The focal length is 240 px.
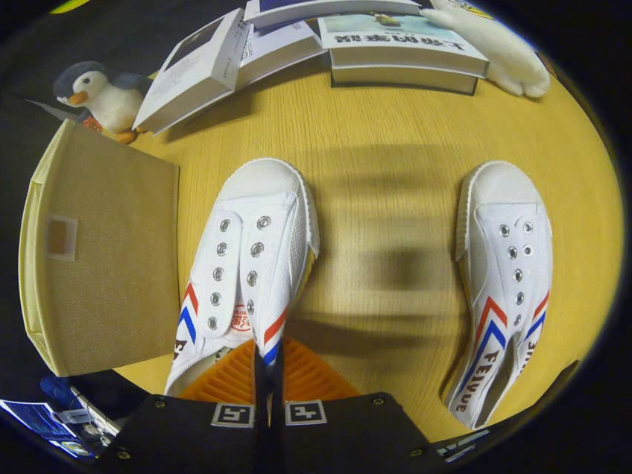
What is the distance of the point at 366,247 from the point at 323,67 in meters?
0.266

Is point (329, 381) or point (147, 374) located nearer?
point (329, 381)

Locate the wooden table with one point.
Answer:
(381, 151)

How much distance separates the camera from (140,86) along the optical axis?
24.4 cm

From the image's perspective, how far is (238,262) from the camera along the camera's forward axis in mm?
140

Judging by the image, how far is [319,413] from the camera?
2.44 inches

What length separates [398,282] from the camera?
19.5cm

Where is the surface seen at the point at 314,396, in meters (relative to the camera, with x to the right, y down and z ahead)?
(0.003, 0.074, 0.080)

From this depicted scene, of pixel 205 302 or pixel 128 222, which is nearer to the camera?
pixel 205 302

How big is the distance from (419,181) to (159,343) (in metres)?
0.319

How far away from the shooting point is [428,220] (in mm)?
197

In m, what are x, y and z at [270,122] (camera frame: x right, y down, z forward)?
(-0.047, -0.152, 0.251)

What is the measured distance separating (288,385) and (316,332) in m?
0.120

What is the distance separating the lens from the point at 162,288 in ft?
0.730

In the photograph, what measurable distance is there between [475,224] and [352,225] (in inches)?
4.13

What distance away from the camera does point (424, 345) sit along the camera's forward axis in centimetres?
17.9

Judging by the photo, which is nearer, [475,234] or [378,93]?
[475,234]

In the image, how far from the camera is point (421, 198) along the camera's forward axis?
0.201 m
